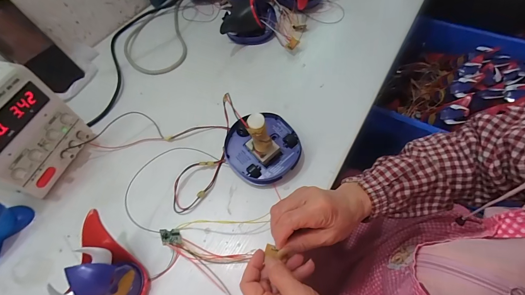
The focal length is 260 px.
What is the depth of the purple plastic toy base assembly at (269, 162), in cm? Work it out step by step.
Opposite edges: (223, 149), (301, 149)
Actual size ≈ 10.8 cm
Size in pixels = 301 - 223 = 78 px
Depth = focal length * actual size / size in pixels = 260 * 10.8 / 78 = 36.0 cm
